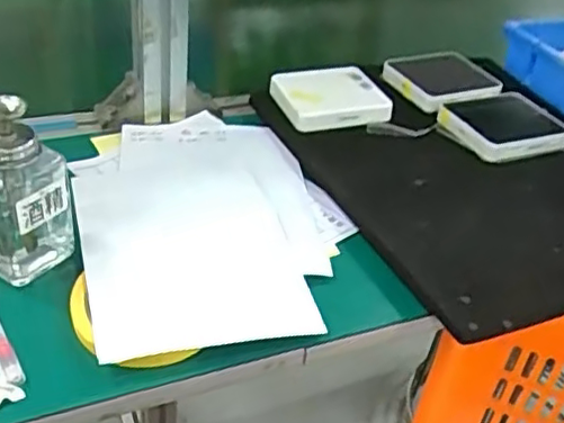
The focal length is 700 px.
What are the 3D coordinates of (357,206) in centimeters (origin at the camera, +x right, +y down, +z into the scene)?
(5.9, -0.4, 54.2)

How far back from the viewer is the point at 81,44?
0.883m

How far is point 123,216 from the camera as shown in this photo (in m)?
0.523

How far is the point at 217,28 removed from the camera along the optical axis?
974 mm

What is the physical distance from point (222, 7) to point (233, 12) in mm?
18

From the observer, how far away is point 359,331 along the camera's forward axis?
0.458 meters

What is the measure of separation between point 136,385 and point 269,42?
30.16 inches

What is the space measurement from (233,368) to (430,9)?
0.966m

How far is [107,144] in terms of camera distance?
628mm

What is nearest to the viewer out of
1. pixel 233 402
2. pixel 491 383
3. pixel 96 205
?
pixel 96 205

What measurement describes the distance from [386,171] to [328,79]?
0.136 metres

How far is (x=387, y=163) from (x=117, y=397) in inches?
11.94

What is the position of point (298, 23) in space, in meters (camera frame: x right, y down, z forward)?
(0.026, -0.291, 1.075)

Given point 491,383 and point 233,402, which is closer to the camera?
point 491,383

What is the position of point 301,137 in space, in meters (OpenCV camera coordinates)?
(0.017, -0.067, 0.632)

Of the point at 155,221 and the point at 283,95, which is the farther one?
the point at 283,95

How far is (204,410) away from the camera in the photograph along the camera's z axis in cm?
122.1

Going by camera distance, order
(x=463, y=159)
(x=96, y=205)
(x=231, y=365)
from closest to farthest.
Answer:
(x=231, y=365)
(x=96, y=205)
(x=463, y=159)

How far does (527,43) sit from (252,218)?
394 mm

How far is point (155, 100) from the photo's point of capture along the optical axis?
2.088 feet

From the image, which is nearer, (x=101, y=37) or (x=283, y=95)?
(x=283, y=95)

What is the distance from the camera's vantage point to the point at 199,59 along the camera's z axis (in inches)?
27.01

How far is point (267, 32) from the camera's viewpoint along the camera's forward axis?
1.042 meters
